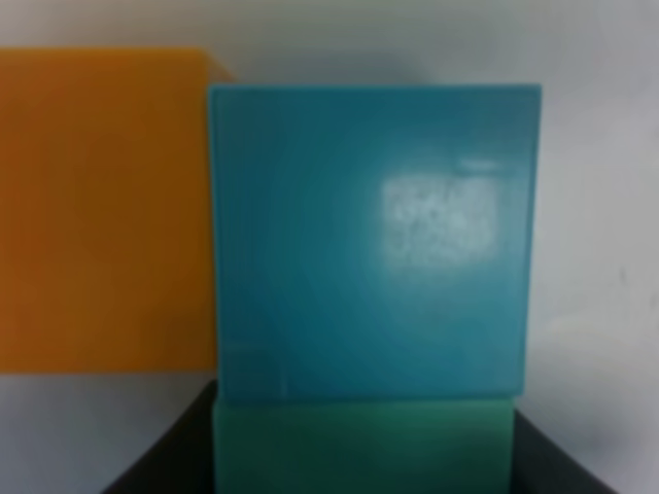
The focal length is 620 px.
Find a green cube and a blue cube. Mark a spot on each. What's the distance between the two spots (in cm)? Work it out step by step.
Green cube: pixel (362, 444), depth ≈ 8.6 cm
Blue cube: pixel (374, 242), depth ≈ 8.2 cm
Difference across the image ≈ 2.8 cm
Depth difference = 8.6 − 8.2 = 0.4 cm
Distance = √(difference across the image² + depth difference²) = √(2.8² + 0.4²) = 2.8 cm
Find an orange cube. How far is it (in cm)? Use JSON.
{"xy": [102, 210], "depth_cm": 8.3}
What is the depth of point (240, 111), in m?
0.078
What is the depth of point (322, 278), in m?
0.082
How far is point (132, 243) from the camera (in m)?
0.084
